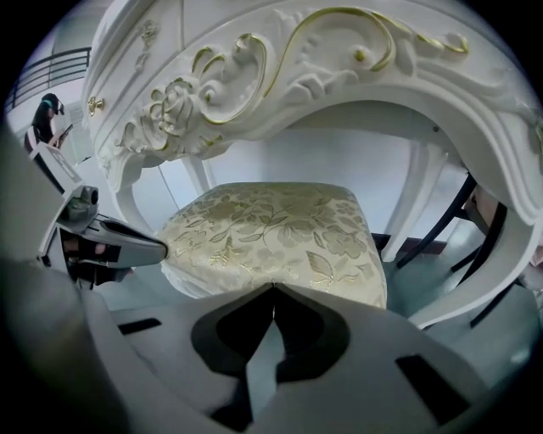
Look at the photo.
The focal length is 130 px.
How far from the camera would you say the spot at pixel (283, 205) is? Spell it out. Seven inches
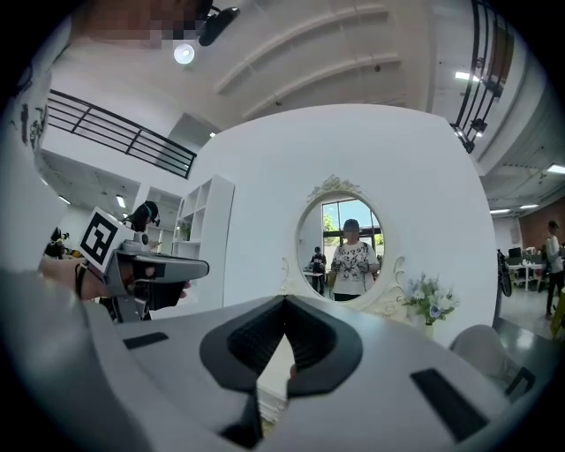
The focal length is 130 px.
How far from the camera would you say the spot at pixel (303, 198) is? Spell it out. Thirty-two inches
